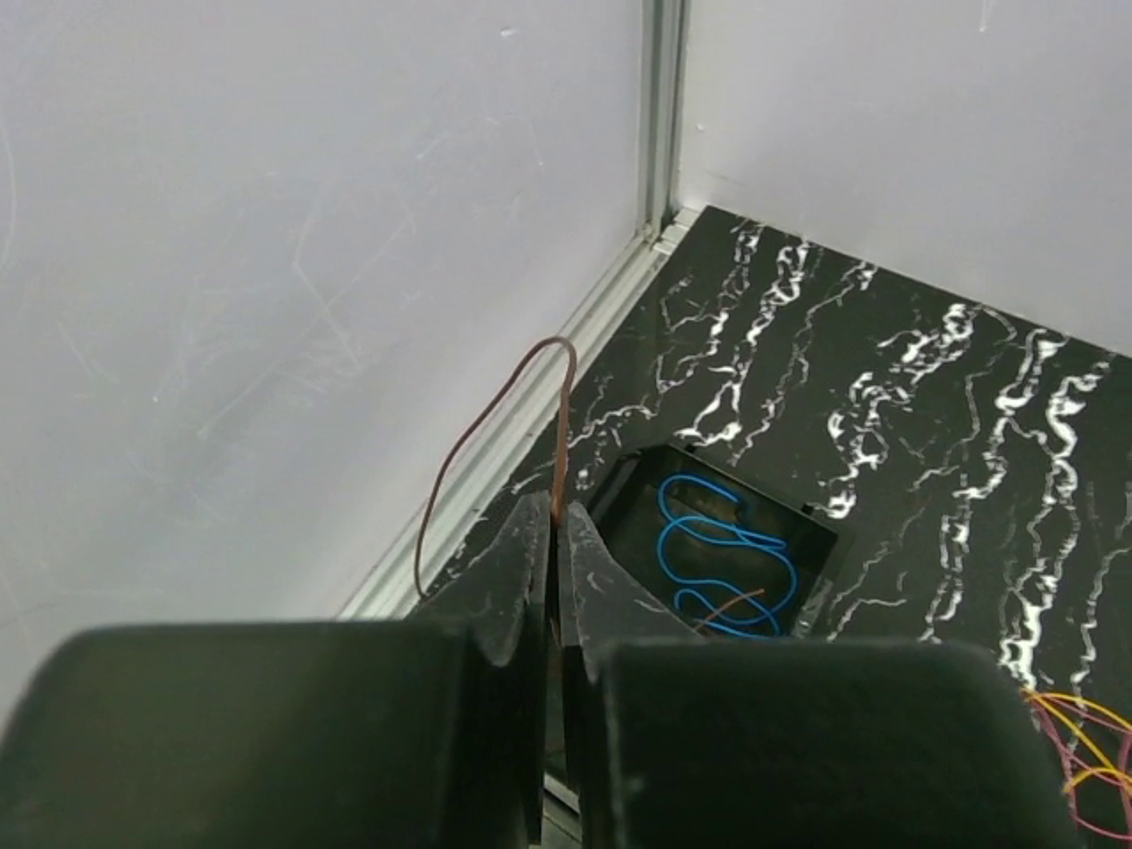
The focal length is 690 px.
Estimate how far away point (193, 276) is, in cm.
32.2
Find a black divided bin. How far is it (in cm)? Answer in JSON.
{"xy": [627, 513], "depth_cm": 54.7}
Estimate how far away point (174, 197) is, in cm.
29.7
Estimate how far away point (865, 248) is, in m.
0.663
